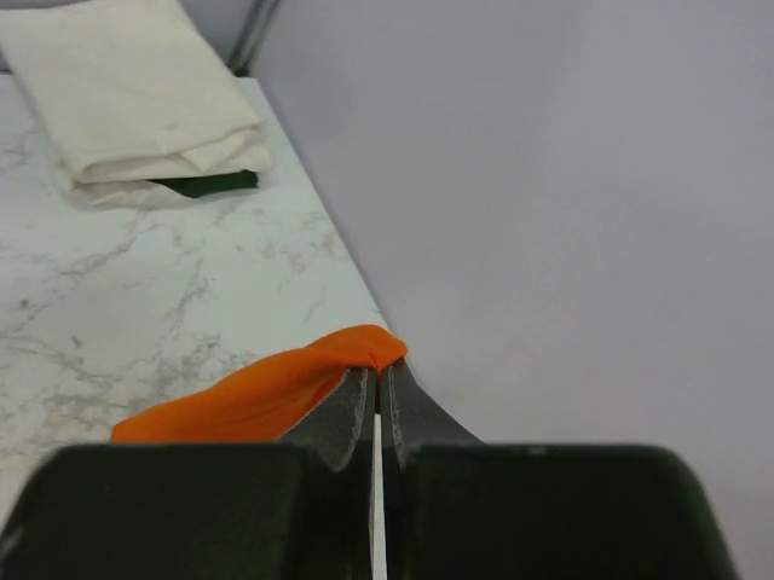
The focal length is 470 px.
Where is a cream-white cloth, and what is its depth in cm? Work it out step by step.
Pixel: (138, 103)
Opposite edges: (42, 123), (219, 59)
Apparent size = sqrt((219 - 42)^2 + (123 - 59)^2) = 188 px
True size ≈ 23.1 cm
Distance from the camera = focal length * true size / apparent size = 470 * 23.1 / 188 = 57.8 cm
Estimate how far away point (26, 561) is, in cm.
3.0
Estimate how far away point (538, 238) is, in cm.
53.3
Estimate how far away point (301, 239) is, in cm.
71.8
